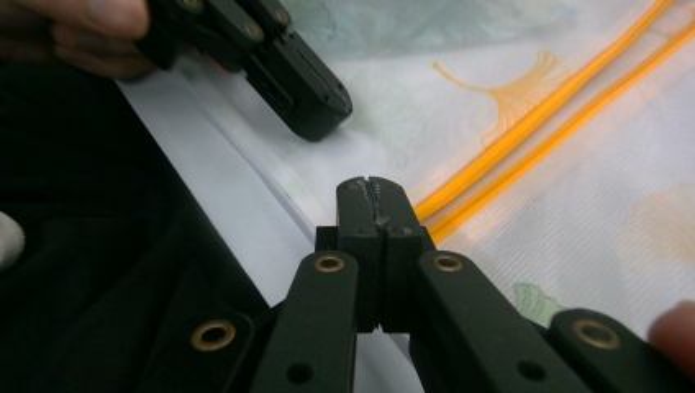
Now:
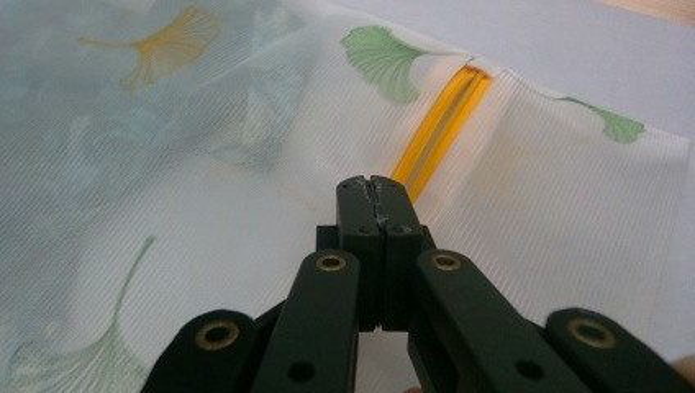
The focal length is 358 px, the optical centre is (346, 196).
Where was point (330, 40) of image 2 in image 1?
out of view
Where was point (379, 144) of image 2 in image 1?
out of view
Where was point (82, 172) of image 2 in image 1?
out of view
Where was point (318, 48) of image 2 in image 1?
out of view
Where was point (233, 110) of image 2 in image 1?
out of view
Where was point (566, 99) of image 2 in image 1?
out of view
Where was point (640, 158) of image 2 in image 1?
out of view
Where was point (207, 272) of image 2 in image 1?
out of view
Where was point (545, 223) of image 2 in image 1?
out of view
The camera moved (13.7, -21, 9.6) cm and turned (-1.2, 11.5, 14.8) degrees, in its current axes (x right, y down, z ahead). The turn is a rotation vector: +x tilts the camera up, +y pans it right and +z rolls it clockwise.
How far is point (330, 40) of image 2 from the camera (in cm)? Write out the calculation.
In image 1: out of view, so can't triangulate
Estimated depth ≈ 16.9 cm
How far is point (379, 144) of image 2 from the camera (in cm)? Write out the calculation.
In image 1: out of view, so can't triangulate
Estimated depth ≈ 14.5 cm
